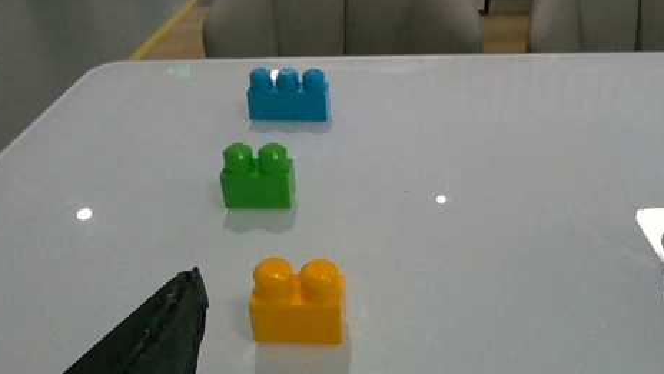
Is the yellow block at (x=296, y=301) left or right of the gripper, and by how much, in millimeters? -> Just about 57 mm to the left.
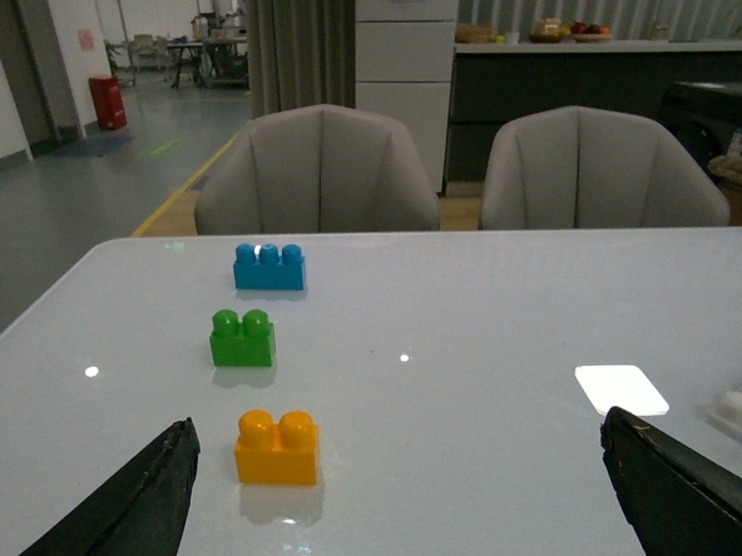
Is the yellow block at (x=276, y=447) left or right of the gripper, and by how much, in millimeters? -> Just about 58 mm to the left.
